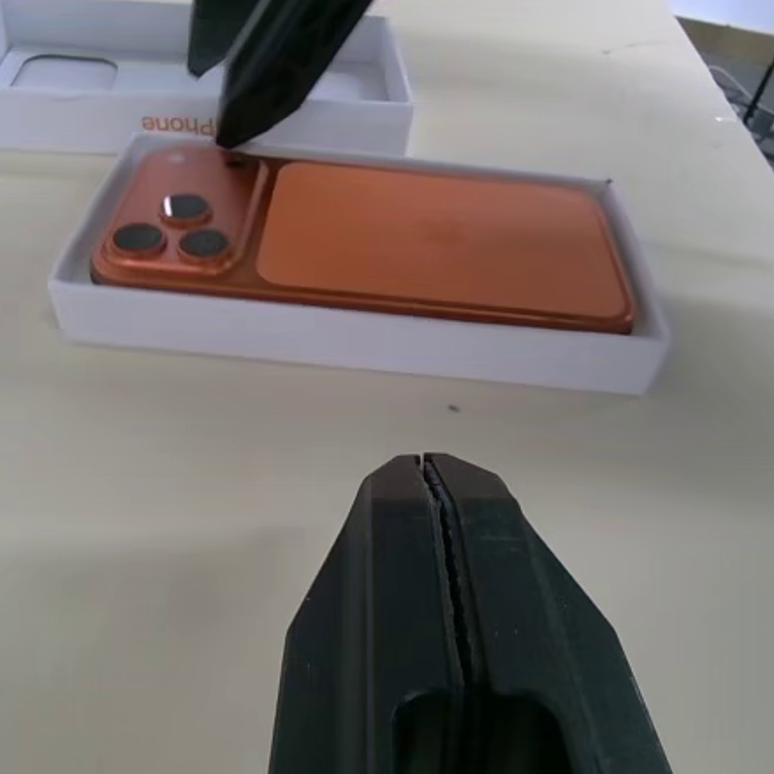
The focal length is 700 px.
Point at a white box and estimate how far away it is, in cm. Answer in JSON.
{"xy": [65, 74], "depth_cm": 29.1}
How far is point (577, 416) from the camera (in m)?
0.189
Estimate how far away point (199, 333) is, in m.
0.185
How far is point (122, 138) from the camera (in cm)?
24.8
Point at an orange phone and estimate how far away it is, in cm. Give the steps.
Position in the image: (210, 220)
Edge pixels: (116, 211), (622, 262)
Size in pixels = √((622 - 116)² + (262 - 211)²) = 509 px
Actual size ≈ 14.6 cm
Depth = focal length · actual size / size in pixels = 700 · 14.6 / 509 = 20.1 cm
